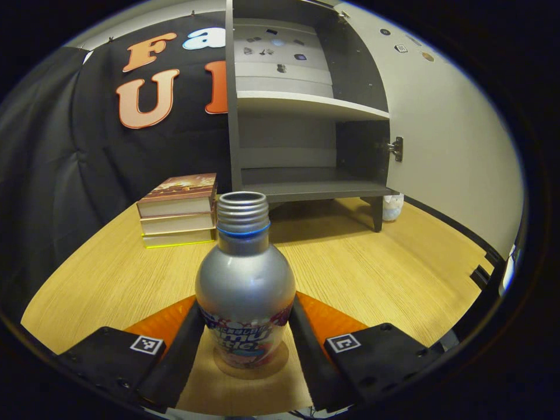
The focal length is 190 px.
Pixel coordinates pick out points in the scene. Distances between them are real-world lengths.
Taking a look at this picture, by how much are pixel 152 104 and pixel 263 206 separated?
0.844 meters

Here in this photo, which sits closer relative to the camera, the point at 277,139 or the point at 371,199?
the point at 371,199

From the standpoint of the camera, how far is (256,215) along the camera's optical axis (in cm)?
8.7

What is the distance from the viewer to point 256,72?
1.491ft

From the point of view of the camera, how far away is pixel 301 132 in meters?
0.554

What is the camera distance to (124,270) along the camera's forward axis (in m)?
0.258

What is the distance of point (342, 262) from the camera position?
1.115ft

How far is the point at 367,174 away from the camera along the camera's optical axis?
46.8 cm

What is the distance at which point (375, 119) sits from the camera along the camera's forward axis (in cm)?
37.6

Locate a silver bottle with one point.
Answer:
(245, 280)

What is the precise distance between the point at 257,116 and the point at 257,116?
0.043ft

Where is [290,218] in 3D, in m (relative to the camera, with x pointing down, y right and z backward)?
(0.026, 0.029, -0.512)

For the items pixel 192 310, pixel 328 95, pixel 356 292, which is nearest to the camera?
pixel 192 310

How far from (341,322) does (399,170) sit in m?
0.376

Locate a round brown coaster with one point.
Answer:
[251,374]

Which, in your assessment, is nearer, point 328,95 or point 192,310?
point 192,310

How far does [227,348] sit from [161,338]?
6.1cm

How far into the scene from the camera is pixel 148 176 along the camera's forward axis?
653 mm

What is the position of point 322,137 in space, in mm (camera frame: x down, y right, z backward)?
(-272, 154, -579)

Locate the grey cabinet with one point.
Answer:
(309,105)
